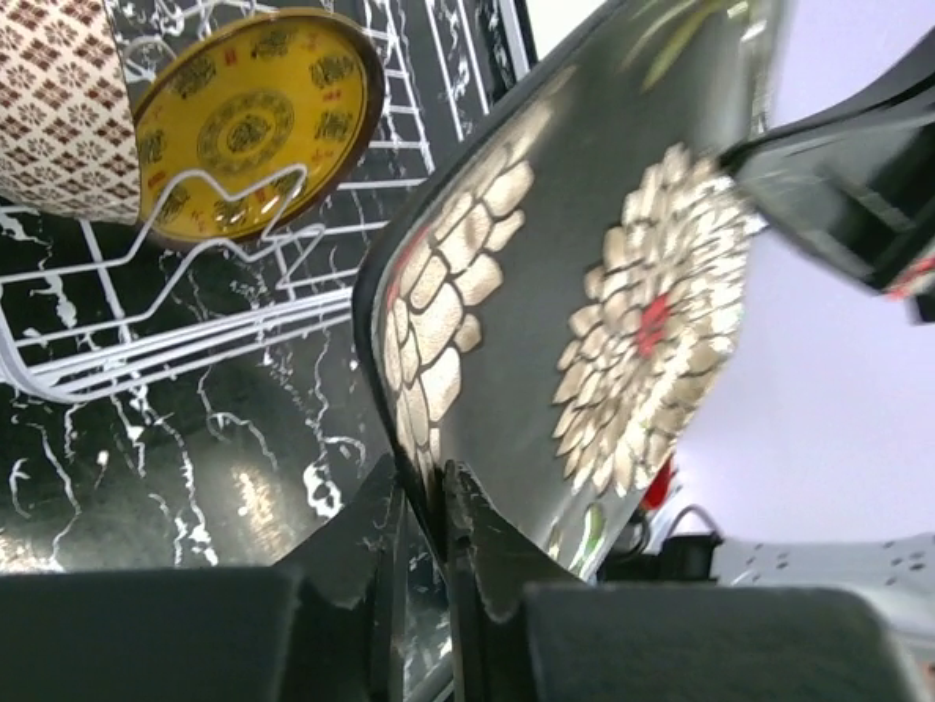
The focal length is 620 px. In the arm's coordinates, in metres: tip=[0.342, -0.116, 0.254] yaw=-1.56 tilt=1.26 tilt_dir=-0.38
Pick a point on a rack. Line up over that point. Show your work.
Rack: pixel (134, 345)
Spot straight below the gripper: (58, 484)
Error right in the picture ~ 0.028 m
Error up in the picture ~ 0.077 m
Picture right, in the arm's axes = (cos(yaw), sin(yaw)) = (cos(-1.56), sin(-1.56)) = (0.011, -1.000)
Picture up, in the arm's axes = (-sin(yaw), cos(yaw)) = (1.000, 0.011)
Move = error right * picture right + error up * picture up = 0.028 * (0.011, -1.000) + 0.077 * (1.000, 0.011) = (0.077, -0.027) m
Goal = tip + move = (0.342, -0.116) + (0.077, -0.027) = (0.419, -0.143) m
Distance to move = sqrt(0.077**2 + (-0.027)**2) = 0.082 m
Lined up to begin with (within 0.02 m)? 0.082 >= 0.02, so no
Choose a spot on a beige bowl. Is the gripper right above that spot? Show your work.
Beige bowl: pixel (25, 66)
Spot straight below the gripper: (58, 484)
Error right in the picture ~ -0.070 m
Error up in the picture ~ 0.127 m
Picture right, in the arm's axes = (cos(yaw), sin(yaw)) = (cos(-1.56), sin(-1.56)) = (0.011, -1.000)
Picture up, in the arm's axes = (-sin(yaw), cos(yaw)) = (1.000, 0.011)
Move = error right * picture right + error up * picture up = -0.070 * (0.011, -1.000) + 0.127 * (1.000, 0.011) = (0.126, 0.071) m
Goal = tip + move = (0.342, -0.116) + (0.126, 0.071) = (0.468, -0.045) m
Distance to move = sqrt(0.126**2 + 0.071**2) = 0.145 m
Lined up (within 0.02 m)? 0.145 >= 0.02, so no
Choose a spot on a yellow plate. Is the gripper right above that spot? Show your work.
Yellow plate: pixel (282, 90)
Spot straight below the gripper: (58, 484)
Error right in the picture ~ 0.040 m
Error up in the picture ~ 0.194 m
Picture right, in the arm's axes = (cos(yaw), sin(yaw)) = (cos(-1.56), sin(-1.56)) = (0.011, -1.000)
Picture up, in the arm's axes = (-sin(yaw), cos(yaw)) = (1.000, 0.011)
Move = error right * picture right + error up * picture up = 0.040 * (0.011, -1.000) + 0.194 * (1.000, 0.011) = (0.194, -0.038) m
Goal = tip + move = (0.342, -0.116) + (0.194, -0.038) = (0.536, -0.154) m
Distance to move = sqrt(0.194**2 + (-0.038)**2) = 0.198 m
Lined up (within 0.02 m)? 0.198 >= 0.02, so no
